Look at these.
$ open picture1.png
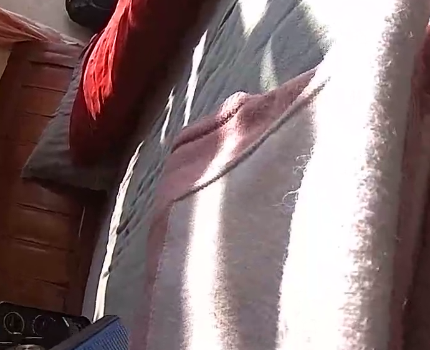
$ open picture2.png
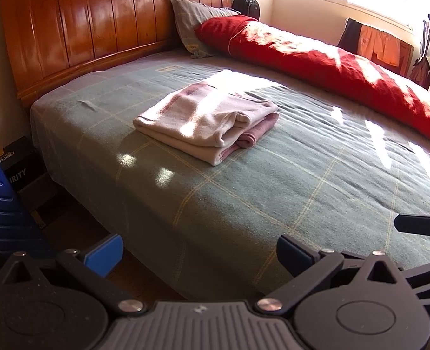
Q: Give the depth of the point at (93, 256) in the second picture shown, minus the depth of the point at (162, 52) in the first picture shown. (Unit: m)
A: -0.86 metres.
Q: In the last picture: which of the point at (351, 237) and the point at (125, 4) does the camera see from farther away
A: The point at (125, 4).
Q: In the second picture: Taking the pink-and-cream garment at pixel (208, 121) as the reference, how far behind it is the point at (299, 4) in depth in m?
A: 1.54 metres.
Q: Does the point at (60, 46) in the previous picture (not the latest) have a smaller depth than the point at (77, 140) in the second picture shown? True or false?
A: False.
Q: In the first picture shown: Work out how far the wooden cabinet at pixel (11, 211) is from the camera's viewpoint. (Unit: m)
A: 1.56 metres.
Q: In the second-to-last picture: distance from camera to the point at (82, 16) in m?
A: 2.06 metres.
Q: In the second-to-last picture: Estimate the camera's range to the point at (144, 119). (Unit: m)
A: 1.10 metres.
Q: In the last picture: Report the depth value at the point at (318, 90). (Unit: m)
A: 0.84 metres.
